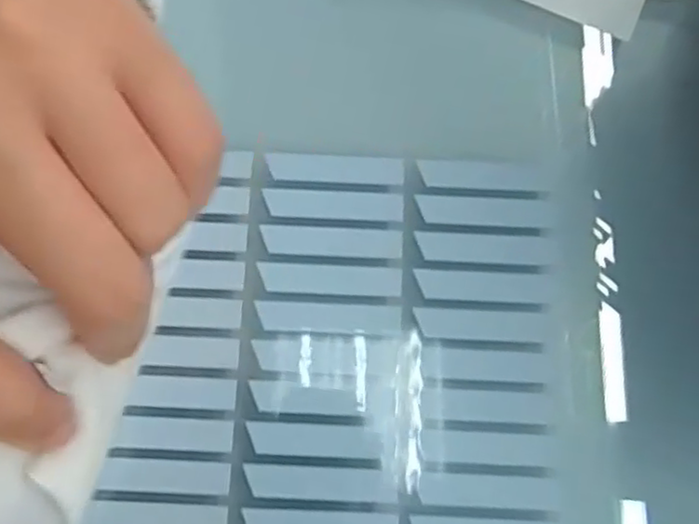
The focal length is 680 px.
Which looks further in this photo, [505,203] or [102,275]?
[505,203]

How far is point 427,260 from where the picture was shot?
206 mm

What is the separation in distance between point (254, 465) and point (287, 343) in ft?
0.117

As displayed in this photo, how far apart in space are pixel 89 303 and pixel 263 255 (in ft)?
0.248

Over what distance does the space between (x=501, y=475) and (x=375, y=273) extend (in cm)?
6.7

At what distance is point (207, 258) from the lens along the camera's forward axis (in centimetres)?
20.1

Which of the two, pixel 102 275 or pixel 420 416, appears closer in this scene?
pixel 102 275

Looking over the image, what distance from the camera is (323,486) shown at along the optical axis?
18.8 cm

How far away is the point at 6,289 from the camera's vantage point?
14.3cm

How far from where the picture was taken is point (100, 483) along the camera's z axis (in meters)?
0.184

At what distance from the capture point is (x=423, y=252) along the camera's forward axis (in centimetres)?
20.6

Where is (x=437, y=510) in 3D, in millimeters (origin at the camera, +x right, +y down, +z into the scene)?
(25, 69, 189)

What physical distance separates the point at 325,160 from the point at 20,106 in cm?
10.4

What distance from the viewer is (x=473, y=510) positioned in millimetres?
189

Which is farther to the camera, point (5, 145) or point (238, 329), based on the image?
point (238, 329)

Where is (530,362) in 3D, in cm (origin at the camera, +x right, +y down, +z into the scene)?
(5.2, 2.9, 20.0)

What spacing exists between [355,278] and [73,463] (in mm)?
92

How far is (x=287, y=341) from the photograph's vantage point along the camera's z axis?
0.198 m

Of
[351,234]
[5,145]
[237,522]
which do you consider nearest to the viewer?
[5,145]

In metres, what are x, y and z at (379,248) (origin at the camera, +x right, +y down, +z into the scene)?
(0.009, -0.004, 0.205)

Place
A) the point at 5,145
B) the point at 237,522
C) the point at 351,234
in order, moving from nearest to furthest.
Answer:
the point at 5,145
the point at 237,522
the point at 351,234

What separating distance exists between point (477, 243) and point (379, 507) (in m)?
0.082

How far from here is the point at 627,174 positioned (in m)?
0.231
